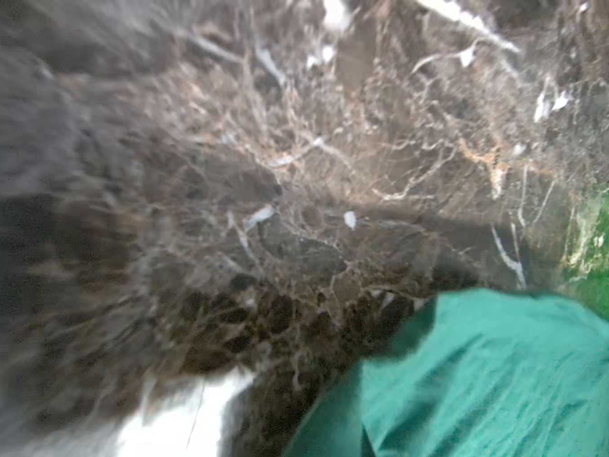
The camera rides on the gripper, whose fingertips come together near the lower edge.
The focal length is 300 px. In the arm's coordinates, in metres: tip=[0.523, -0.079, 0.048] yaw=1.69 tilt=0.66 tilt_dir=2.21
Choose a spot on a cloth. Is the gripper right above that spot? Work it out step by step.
Cloth: at (462, 438)
Where the gripper would land: (292, 390)
Gap right in the image ≈ 0.111 m
Gap up in the image ≈ -0.066 m
Image right, in the arm's axes = (cos(yaw), sin(yaw)) = (cos(1.69), sin(1.69)) = (-0.119, 0.993)
Image up, in the arm's axes = (-sin(yaw), cos(yaw)) = (-0.993, -0.119)
Move = gap right × image right + gap up × image up = 0.111 × (-0.119, 0.993) + (-0.066) × (-0.993, -0.119) = (0.052, 0.118) m
New position = tip + move = (0.523, -0.079) + (0.052, 0.118) = (0.575, 0.039) m
Length of the move = √(0.052² + 0.118²) = 0.129 m
Lined up (within 0.02 m)? 0.129 ≥ 0.02, so no
